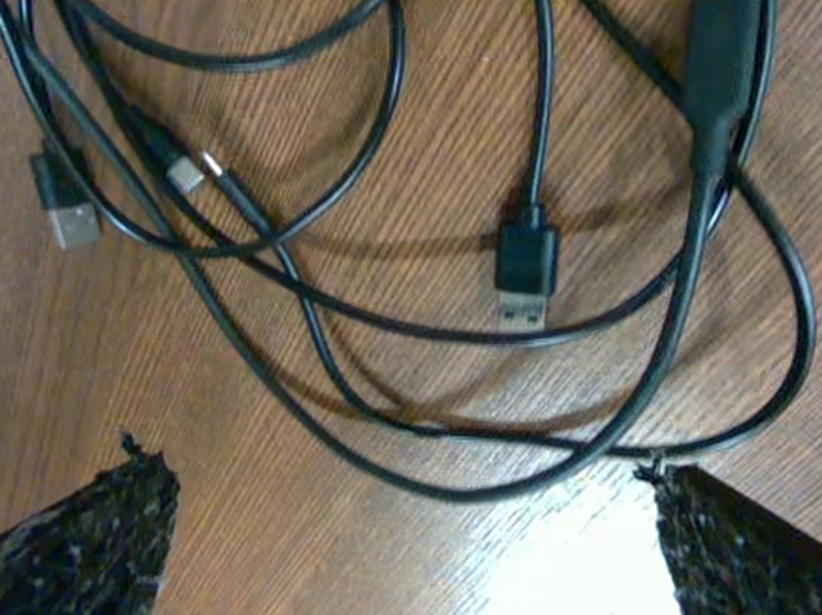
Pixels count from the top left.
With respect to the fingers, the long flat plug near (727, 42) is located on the right.
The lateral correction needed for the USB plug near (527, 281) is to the right.
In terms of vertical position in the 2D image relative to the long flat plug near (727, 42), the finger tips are further down.
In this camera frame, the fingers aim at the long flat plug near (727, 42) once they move up.
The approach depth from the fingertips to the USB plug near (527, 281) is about 6.0 centimetres.
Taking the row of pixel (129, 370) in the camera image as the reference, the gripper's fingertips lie below it.
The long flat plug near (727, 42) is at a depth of 11.6 centimetres.
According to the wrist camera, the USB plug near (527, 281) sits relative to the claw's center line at 0.7 centimetres up.
